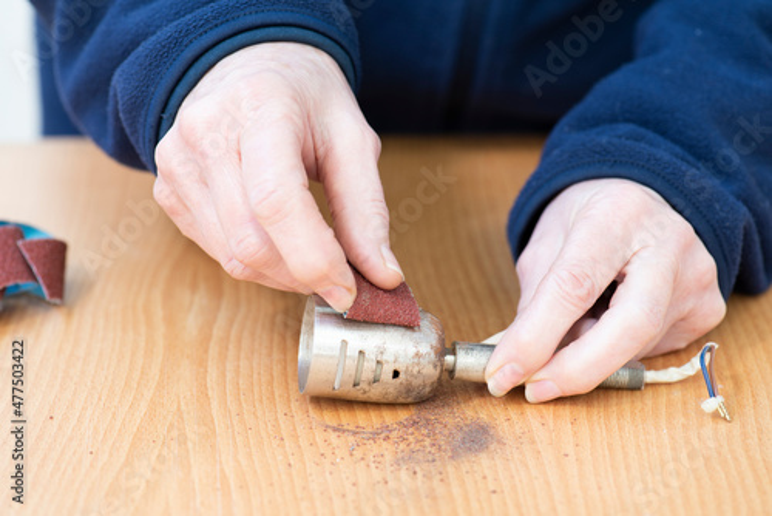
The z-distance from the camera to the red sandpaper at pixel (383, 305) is 0.582 m.
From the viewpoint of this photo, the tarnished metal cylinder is 0.578 m away.
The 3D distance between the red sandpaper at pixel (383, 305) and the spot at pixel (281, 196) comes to 0.075 m.
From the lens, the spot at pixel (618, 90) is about 0.715 m away.
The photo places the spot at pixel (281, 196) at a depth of 0.551 m.
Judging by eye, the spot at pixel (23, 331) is 0.658 m from the camera.
